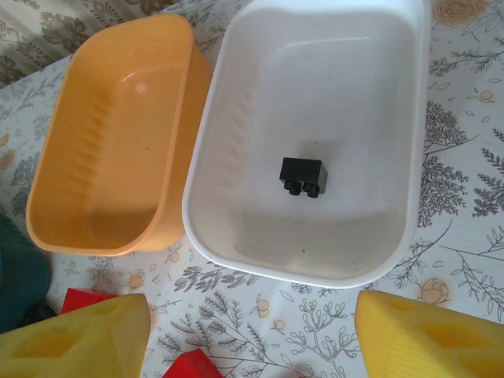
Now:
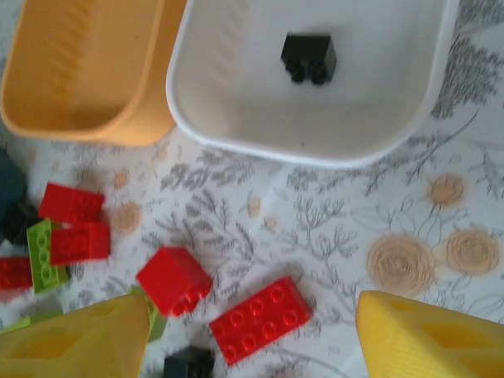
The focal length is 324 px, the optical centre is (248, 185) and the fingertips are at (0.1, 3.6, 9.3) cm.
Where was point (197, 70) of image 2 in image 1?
[207, 190]
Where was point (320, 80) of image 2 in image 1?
[314, 195]
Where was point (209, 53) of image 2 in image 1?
[216, 173]
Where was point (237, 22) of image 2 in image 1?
[238, 140]
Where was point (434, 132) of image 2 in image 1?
[417, 239]
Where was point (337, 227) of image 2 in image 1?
[341, 328]
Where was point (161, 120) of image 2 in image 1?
[175, 230]
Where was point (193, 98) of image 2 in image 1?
[203, 217]
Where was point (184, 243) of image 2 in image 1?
[199, 344]
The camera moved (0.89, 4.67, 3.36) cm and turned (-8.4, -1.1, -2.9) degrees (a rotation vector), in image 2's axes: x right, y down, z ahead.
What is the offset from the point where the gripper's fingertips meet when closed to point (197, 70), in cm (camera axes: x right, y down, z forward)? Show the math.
In image 1: (207, 190)
Lens distortion: small
Without the rotation = (207, 190) rotated by (8.4, 1.1, 2.9) degrees = (214, 140)
Shift in y = 140 - 70 = 70 px
Pixels from centre = 140 - 185 = -45 px
Depth = (focal length * move down - pixels from centre * move ahead) / shift = (324 * 4.67 - (-45) * 3.36) / 70 = (1513.08 - (-151.2)) / 70 = 1664.28 / 70 = 23.8 cm
Right of the camera = (x - centre x) * depth / focal length = (197 - 248) * 23.8 / 324 = -3.7 cm
Down from the camera = (y - centre y) * depth / focal length = (70 - 185) * 23.8 / 324 = -8.4 cm
From the fingertips = (right, down, depth) - fingertips = (-3.7, -8.4, 23.8) - (0.1, 3.6, 9.3) = (-3.8, -12.0, 14.5) cm
Would the fingertips close on that exact spot? no
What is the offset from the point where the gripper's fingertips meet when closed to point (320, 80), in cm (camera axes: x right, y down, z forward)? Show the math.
In image 1: (314, 195)
Lens distortion: small
Without the rotation = (314, 195) rotated by (8.4, 1.1, 2.9) degrees = (322, 151)
Shift in y = 151 - 80 = 71 px
Pixels from centre = 151 - 185 = -34 px
Depth = (focal length * move down - pixels from centre * move ahead) / shift = (324 * 4.67 - (-34) * 3.36) / 71 = (1513.08 - (-114.24)) / 71 = 1627.32 / 71 = 22.9 cm
Right of the camera = (x - centre x) * depth / focal length = (320 - 248) * 22.9 / 324 = 5.1 cm
Down from the camera = (y - centre y) * depth / focal length = (80 - 185) * 22.9 / 324 = -7.4 cm
From the fingertips = (right, down, depth) - fingertips = (5.1, -7.4, 22.9) - (0.1, 3.6, 9.3) = (5.0, -11.0, 13.6) cm
Would the fingertips close on that exact spot? no
